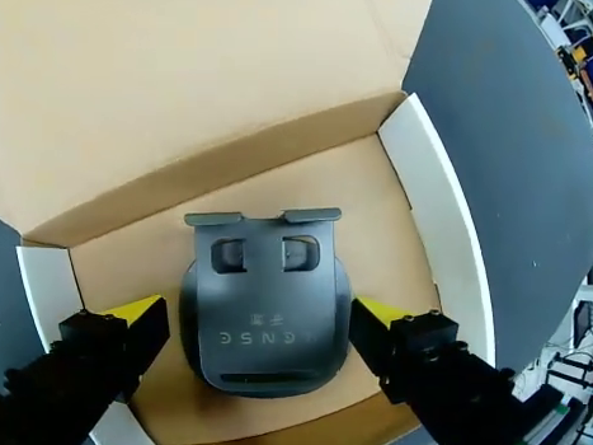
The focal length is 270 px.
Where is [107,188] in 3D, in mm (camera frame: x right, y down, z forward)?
(-68, -11, 79)

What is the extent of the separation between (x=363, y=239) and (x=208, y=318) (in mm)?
79

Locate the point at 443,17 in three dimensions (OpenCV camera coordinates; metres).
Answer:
(0.139, -0.173, 0.157)

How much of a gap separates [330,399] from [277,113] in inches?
5.40

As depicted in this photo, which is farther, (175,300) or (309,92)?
(175,300)

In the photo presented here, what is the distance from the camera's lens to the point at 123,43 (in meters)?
0.061

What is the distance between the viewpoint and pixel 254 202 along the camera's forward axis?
12.2 cm

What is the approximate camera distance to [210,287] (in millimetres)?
100

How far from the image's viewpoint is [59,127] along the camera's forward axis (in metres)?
0.064

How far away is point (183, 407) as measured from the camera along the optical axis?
109mm

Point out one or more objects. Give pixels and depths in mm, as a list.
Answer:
- box floor [359, 192]: 128 mm
- open lid [170, 59]: 69 mm
- phone stand [264, 289]: 102 mm

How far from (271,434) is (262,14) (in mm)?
194

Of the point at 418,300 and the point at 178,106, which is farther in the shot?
the point at 418,300

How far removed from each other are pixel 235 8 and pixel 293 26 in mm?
22

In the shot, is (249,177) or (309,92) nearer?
(309,92)

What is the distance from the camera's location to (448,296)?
117 millimetres

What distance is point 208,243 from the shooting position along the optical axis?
102mm

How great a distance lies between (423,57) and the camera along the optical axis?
0.481 feet
